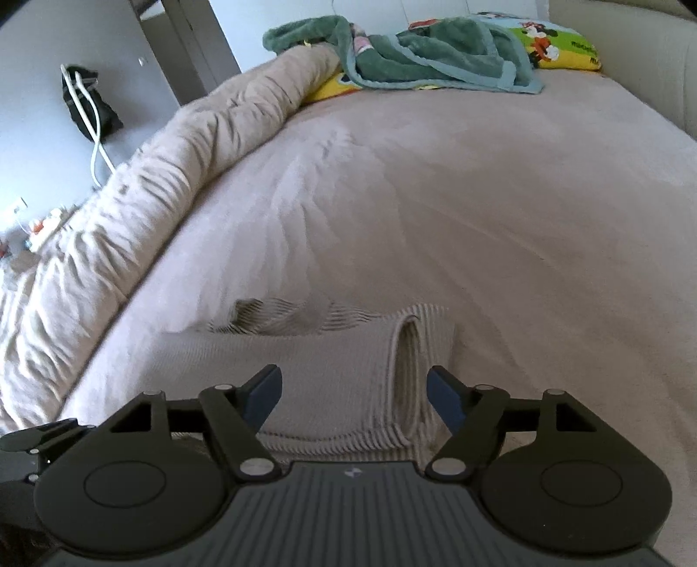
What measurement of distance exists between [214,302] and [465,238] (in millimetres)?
238

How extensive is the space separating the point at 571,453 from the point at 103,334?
51.0 cm

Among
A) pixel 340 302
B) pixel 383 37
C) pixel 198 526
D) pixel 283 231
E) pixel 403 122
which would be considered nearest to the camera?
pixel 198 526

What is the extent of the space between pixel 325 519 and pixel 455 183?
0.30 meters

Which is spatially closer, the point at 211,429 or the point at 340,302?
the point at 211,429

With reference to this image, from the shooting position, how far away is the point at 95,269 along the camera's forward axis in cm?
36.8

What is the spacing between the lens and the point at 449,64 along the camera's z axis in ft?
1.86

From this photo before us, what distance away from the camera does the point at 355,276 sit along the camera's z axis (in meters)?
0.25

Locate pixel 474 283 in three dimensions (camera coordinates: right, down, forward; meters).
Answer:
(0.082, -0.009, 0.207)

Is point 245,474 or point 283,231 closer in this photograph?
point 245,474

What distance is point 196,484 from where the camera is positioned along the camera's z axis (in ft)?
0.15

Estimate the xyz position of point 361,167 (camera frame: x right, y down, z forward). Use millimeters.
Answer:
(12, -155, 369)

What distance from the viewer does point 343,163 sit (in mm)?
395

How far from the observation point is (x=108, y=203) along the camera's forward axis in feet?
1.35

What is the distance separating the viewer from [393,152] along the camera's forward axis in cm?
37.0

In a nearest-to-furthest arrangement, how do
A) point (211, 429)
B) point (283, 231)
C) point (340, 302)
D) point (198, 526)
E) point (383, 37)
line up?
1. point (198, 526)
2. point (211, 429)
3. point (340, 302)
4. point (283, 231)
5. point (383, 37)

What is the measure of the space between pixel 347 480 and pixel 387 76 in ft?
2.78

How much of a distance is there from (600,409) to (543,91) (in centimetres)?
50.8

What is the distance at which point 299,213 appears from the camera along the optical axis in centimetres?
34.9

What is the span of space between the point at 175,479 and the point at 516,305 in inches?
7.59

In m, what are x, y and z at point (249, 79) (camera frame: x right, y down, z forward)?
(-0.278, -0.588, 0.699)

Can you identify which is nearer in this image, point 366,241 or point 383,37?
point 366,241

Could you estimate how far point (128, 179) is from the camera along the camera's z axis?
447 millimetres
